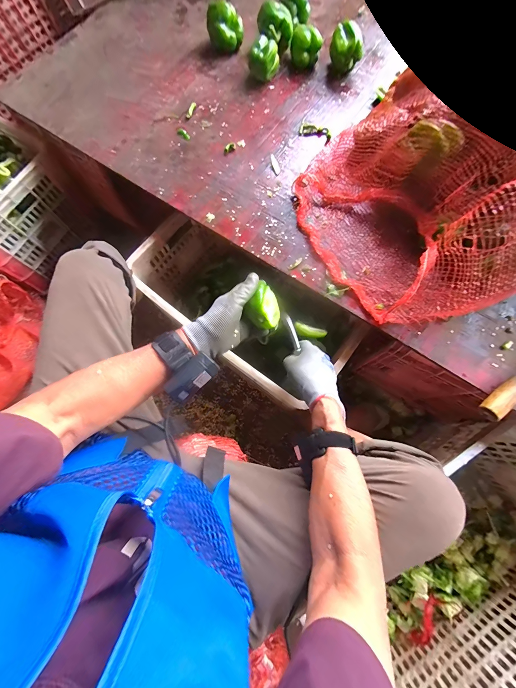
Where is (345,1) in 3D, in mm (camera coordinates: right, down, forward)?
(232, -910, 745)

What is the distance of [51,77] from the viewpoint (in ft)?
2.193

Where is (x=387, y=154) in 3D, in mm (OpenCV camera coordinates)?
(235, -343, 508)

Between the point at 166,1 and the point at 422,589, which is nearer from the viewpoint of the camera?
the point at 422,589

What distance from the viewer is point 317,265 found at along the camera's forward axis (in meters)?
0.533

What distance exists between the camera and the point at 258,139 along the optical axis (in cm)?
63.2

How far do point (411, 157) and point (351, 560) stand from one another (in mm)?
602

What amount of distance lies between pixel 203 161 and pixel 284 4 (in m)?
0.427

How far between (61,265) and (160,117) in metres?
0.452

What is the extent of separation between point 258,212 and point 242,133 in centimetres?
22.3

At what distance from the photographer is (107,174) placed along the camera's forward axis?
2.394ft

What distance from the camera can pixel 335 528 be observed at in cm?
30.7

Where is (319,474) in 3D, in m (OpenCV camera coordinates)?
(0.077, 0.163, 0.350)

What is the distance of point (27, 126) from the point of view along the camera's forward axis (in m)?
0.702

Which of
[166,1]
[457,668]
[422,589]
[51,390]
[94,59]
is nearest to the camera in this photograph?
[51,390]

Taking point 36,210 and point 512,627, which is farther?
point 36,210

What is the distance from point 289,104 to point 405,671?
4.099 feet

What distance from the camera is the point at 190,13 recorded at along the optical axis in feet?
2.454

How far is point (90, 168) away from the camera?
0.736m

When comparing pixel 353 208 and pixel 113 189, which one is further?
pixel 113 189

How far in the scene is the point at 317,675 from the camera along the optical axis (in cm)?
19.8

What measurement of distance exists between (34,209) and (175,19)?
62.9 cm

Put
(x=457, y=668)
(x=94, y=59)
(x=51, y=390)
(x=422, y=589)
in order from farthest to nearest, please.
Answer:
(x=94, y=59), (x=422, y=589), (x=457, y=668), (x=51, y=390)
